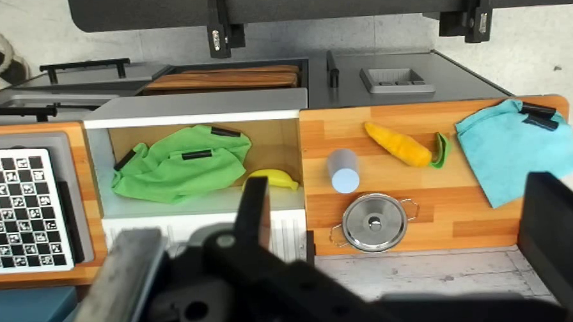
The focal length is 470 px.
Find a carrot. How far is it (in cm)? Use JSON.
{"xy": [401, 146], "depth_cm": 68.3}
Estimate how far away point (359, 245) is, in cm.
72.2
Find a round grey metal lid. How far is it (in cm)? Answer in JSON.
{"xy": [374, 222], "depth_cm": 73.0}
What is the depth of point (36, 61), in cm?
129.8
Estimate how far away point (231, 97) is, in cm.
81.8
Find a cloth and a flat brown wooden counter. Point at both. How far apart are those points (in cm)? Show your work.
Cloth: pixel (508, 142), depth ~ 68.1 cm
Flat brown wooden counter: pixel (453, 216), depth ~ 73.5 cm
Offset across the image ~ 13.3 cm
Depth offset = 73.5 - 68.1 = 5.4 cm
Straight-line distance = sqrt(offset across the image**2 + depth offset**2) = sqrt(13.3**2 + 5.4**2) = 14.4 cm
